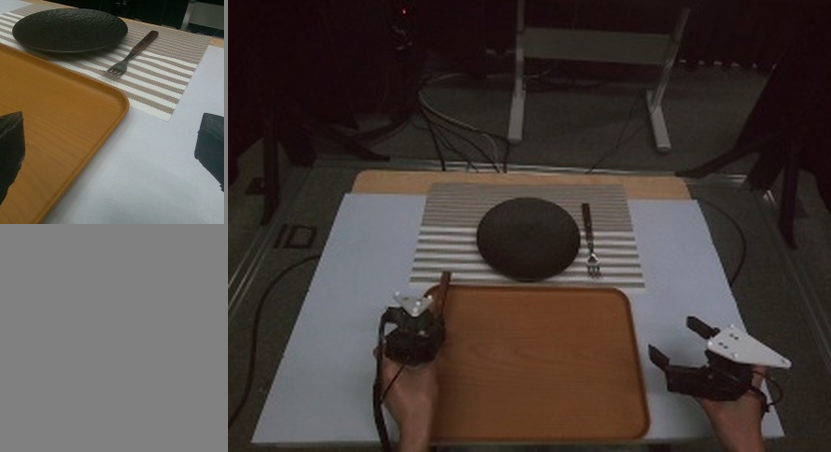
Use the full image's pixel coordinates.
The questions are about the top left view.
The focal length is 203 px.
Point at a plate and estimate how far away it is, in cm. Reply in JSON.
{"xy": [70, 28], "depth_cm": 40.3}
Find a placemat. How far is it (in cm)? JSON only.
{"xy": [166, 65], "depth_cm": 31.9}
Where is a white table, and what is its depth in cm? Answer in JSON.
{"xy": [219, 78], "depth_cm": 29.7}
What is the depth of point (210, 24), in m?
1.526
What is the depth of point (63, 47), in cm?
34.5
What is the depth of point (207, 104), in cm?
25.7
